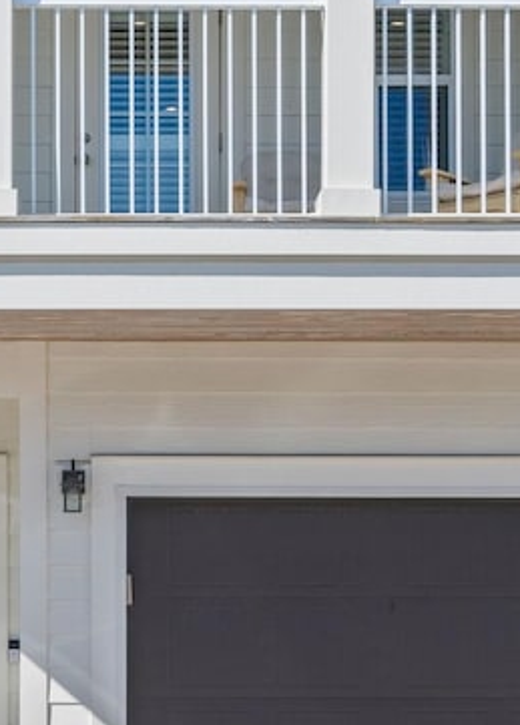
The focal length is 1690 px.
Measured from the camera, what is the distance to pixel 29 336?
7.44 metres

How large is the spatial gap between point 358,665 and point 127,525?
127 cm

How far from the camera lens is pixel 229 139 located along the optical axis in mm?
8430

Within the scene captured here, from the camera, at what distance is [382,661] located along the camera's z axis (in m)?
8.15

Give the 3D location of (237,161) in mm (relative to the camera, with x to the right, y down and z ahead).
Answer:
(-119, -1091, 9157)

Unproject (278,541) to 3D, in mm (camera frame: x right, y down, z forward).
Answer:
(82, 837, 8103)

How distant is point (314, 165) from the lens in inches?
352

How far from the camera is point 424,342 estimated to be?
7.89 meters

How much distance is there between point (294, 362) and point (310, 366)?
77 millimetres

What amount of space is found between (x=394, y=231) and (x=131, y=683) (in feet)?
8.37

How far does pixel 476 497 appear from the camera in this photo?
26.5 feet

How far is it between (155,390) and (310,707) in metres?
1.65

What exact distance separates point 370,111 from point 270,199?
5.63 feet

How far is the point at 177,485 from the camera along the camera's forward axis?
26.1 feet

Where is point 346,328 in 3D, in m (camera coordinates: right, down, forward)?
(0.38, -0.15, 7.43)

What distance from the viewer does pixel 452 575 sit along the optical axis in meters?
8.17

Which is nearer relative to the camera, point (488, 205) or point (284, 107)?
point (488, 205)

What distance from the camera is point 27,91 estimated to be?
9098 millimetres

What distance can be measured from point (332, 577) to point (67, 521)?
1284mm
